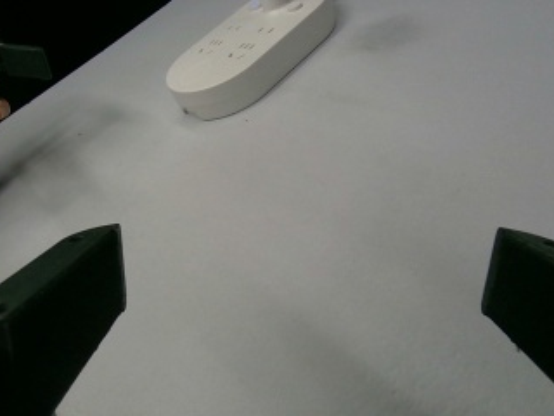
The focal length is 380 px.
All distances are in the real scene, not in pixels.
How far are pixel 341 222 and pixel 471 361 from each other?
0.09m

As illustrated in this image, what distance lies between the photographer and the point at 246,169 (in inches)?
10.32

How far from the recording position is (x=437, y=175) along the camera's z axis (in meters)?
0.20

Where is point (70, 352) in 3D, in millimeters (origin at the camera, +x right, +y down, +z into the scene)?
(-39, 27, 69)

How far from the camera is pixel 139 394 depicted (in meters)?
0.18

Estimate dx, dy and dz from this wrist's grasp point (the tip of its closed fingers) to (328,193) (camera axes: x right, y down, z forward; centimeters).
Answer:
(2.5, -1.5, 10.9)

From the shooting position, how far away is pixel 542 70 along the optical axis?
226 mm

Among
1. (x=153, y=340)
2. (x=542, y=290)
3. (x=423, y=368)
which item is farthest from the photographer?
(x=153, y=340)

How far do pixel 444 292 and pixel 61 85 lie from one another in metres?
0.55

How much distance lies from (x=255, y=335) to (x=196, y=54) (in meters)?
0.27

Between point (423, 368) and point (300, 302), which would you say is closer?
point (423, 368)

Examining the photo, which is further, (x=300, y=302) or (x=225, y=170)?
(x=225, y=170)

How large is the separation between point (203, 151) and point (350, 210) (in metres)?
0.14

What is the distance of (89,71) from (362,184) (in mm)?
458

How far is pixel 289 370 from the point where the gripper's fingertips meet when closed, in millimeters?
83

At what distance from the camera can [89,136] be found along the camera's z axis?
381 millimetres

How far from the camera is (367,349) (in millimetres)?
160

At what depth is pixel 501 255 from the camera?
8.6 cm

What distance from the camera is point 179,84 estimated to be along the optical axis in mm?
314

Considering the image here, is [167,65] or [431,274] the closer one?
[431,274]

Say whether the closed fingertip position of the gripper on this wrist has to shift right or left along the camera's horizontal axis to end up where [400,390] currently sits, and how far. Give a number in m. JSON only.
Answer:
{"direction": "right", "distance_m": 0.043}

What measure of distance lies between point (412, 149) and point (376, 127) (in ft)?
0.11

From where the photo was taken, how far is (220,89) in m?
0.29

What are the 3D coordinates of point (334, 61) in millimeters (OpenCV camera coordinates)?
(48, -121, 311)

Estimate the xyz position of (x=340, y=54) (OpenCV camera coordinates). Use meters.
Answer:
(0.052, -0.128, 0.315)

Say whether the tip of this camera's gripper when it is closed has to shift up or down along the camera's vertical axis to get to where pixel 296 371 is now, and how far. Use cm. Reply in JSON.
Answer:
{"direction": "down", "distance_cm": 6.5}

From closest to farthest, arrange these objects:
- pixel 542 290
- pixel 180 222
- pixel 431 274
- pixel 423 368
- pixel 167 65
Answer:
pixel 542 290
pixel 423 368
pixel 431 274
pixel 180 222
pixel 167 65
